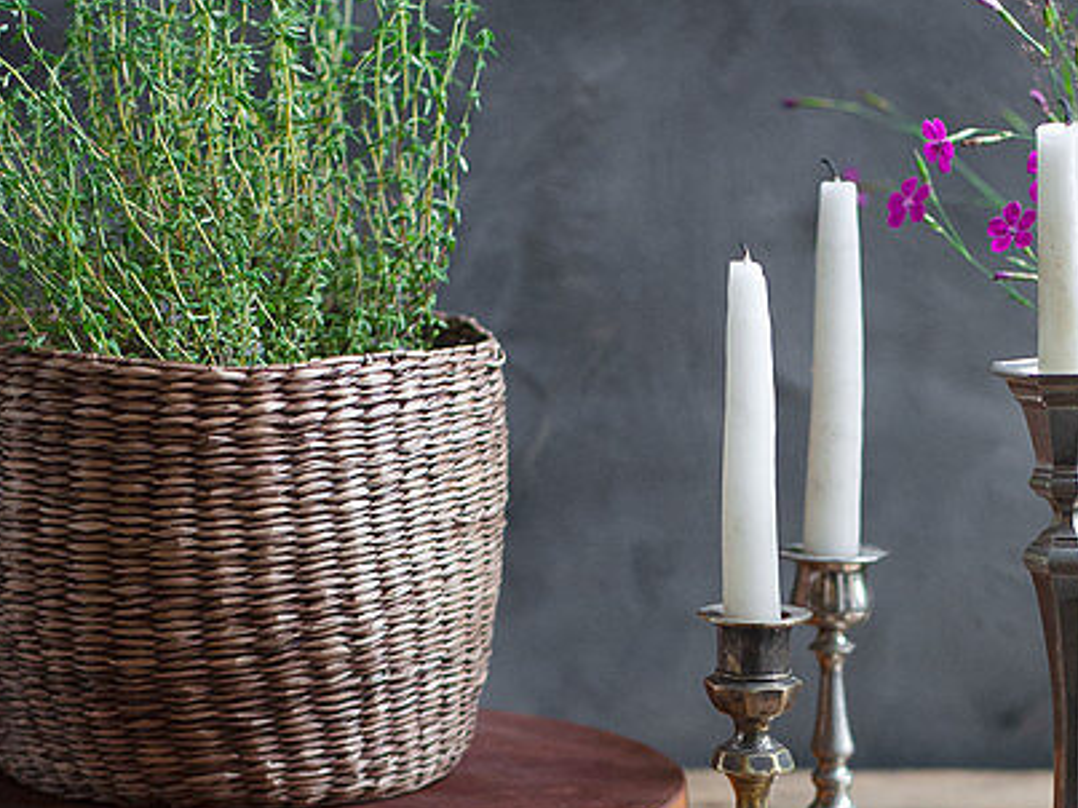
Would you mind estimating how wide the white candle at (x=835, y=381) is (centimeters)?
approximately 1.8 centimeters
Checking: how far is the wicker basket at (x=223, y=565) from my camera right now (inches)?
approximately 58.5 inches
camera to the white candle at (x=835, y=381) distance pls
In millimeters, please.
approximately 1520 millimeters
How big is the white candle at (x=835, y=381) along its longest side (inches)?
approximately 5.6 inches
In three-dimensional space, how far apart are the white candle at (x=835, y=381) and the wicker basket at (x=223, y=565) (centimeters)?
approximately 24.3 centimeters
